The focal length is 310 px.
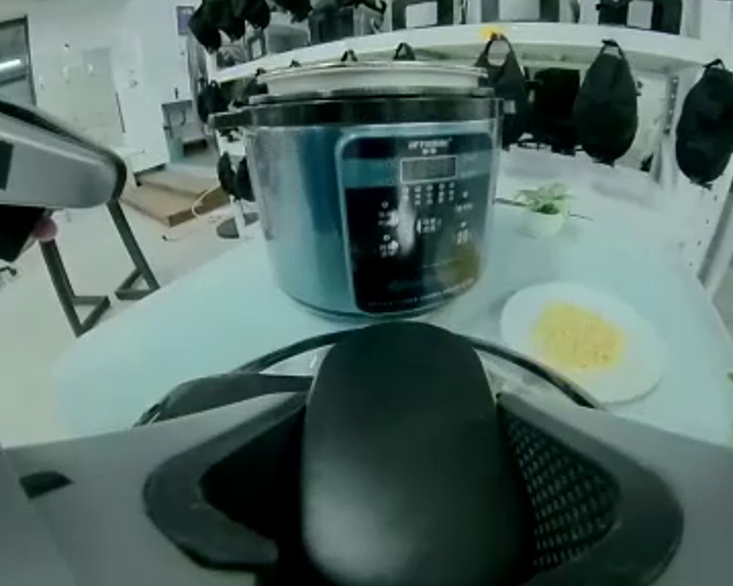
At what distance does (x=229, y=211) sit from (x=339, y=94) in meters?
2.67

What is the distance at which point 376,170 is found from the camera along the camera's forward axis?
0.19m

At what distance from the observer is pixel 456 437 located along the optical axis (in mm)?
92

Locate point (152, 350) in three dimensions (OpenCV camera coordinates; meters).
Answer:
(-0.209, 0.060, 0.277)

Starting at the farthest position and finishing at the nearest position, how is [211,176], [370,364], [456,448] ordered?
[211,176]
[370,364]
[456,448]

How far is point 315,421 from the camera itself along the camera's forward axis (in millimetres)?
102

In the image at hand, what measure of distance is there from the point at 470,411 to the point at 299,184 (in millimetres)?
181

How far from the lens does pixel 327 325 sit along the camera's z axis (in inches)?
11.49

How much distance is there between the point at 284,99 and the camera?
0.18m

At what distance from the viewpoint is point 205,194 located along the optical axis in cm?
254.0

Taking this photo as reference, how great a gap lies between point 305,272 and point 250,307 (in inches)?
4.18

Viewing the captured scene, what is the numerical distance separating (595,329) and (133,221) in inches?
133.87

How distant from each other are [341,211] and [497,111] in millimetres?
146

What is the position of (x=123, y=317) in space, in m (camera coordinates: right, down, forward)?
(-0.285, 0.036, 0.322)

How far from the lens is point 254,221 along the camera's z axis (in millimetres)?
1800

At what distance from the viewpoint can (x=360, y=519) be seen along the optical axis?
3.09 inches

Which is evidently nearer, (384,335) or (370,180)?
(384,335)

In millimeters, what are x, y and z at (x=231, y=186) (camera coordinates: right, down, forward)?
(-702, -525, 1473)

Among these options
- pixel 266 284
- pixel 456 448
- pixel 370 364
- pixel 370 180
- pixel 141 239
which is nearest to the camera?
pixel 456 448

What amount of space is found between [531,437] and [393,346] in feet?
0.19

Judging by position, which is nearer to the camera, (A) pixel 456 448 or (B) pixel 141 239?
(A) pixel 456 448

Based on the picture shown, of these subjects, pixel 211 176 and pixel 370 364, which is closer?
pixel 370 364

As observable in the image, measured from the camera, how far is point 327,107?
171 millimetres
